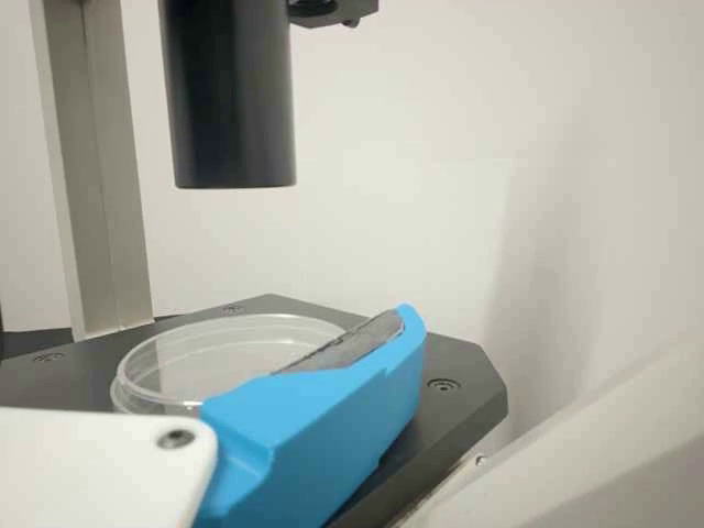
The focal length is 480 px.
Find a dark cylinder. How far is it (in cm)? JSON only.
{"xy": [226, 46], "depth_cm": 15.4}
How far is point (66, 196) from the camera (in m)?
0.246
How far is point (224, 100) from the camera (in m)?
0.157
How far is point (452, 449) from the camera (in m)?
0.148
